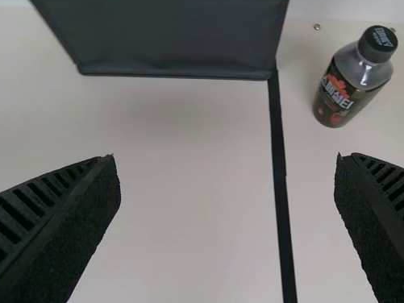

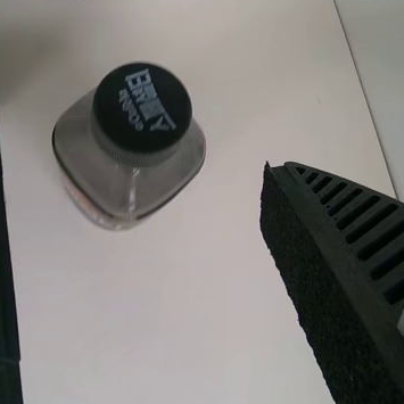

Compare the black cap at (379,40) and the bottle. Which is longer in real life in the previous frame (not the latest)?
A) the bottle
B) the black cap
A
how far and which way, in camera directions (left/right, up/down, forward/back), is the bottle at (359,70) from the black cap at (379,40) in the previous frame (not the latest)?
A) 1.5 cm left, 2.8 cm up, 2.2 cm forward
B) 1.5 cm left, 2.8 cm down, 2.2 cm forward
B
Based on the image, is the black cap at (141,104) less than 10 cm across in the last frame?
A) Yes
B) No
A
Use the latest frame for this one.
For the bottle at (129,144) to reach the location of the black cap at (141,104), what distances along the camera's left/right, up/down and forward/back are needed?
0.5 cm right, 1.6 cm up, 0.6 cm forward
